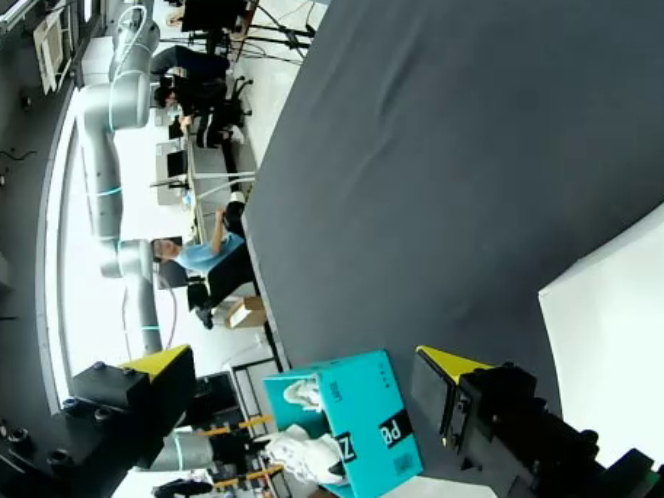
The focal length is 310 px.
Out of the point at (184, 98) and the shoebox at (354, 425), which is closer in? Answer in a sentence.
Looking at the point at (184, 98) and the shoebox at (354, 425), what sits nearer the lens is the shoebox at (354, 425).
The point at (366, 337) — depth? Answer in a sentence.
Looking through the camera, the point at (366, 337) is about 0.62m away.
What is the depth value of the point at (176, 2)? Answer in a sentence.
The distance between the lens and the point at (176, 2) is 3.27m.
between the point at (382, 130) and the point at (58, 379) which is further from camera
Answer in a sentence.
Given the point at (382, 130) and the point at (58, 379), the farther one from the lens is the point at (58, 379).
